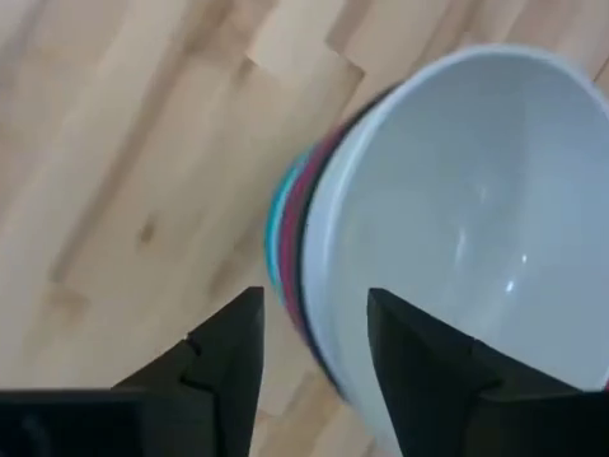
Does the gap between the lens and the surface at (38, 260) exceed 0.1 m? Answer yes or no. yes
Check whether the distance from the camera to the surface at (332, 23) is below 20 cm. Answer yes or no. no
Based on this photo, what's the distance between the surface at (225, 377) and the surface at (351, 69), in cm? Best guess: 31.6 cm.
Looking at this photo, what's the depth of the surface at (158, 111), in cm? 30.5 cm.
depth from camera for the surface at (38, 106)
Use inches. 11.3 in or so.
